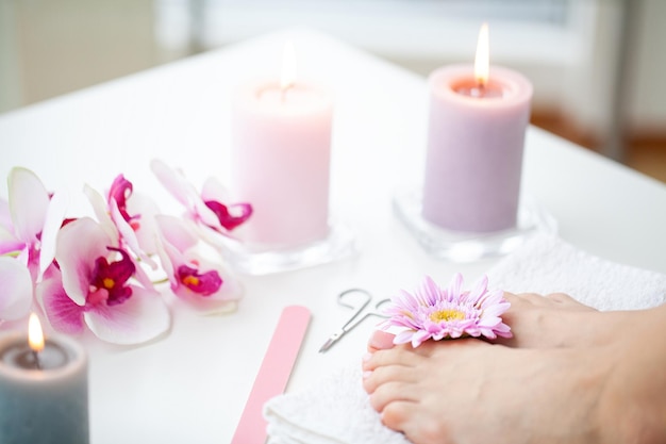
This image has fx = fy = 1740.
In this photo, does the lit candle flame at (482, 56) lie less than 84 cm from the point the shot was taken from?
Nope
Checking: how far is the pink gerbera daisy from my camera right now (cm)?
100.6 cm
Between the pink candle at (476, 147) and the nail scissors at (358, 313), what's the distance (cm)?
14.3 cm
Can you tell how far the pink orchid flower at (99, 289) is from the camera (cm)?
103.9 cm
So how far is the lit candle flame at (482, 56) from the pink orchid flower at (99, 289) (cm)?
30.0 cm
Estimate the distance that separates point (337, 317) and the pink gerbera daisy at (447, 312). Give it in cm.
9.0 cm
